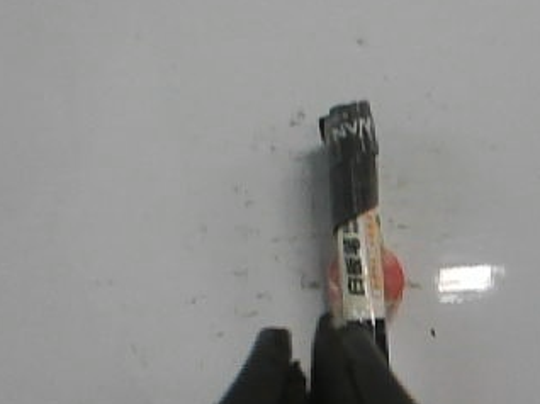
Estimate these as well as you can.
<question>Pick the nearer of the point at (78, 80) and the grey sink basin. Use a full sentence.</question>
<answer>No grey sink basin in view, so I can't say.</answer>
<question>the depth at the white label? Use a full sentence.</question>
<answer>The distance between the lens and the white label is 30.1 cm.</answer>
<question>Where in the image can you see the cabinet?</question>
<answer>I don't see a cabinet.</answer>
